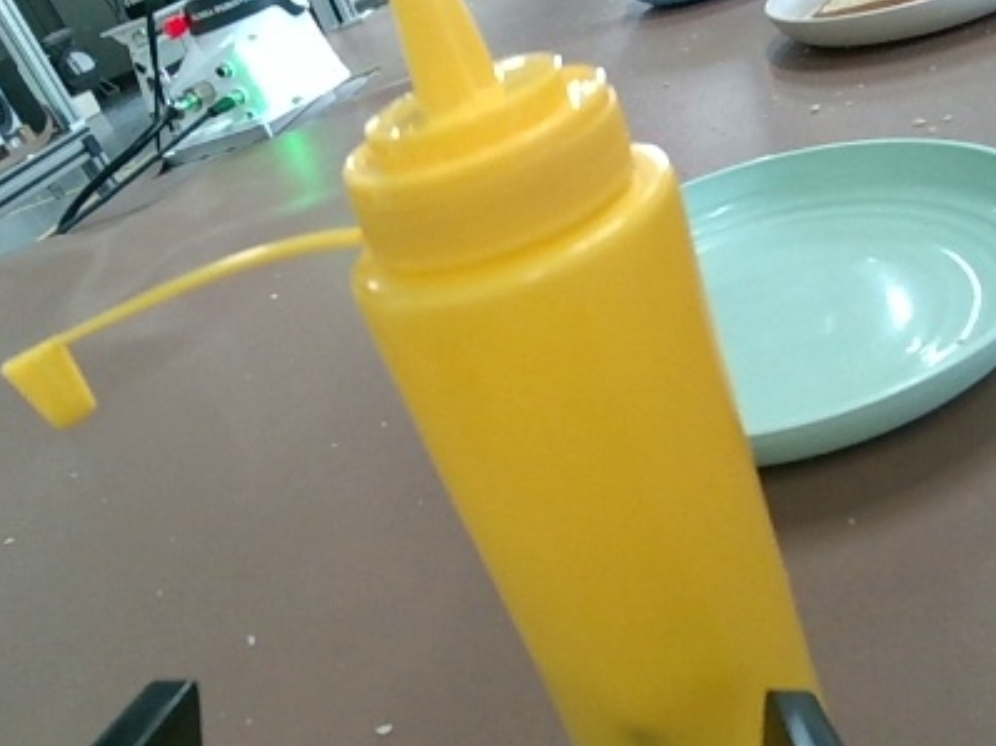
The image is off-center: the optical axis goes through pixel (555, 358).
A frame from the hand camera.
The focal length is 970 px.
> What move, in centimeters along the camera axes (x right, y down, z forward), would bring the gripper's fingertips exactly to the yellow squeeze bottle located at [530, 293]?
0.8, -6.8, -4.9
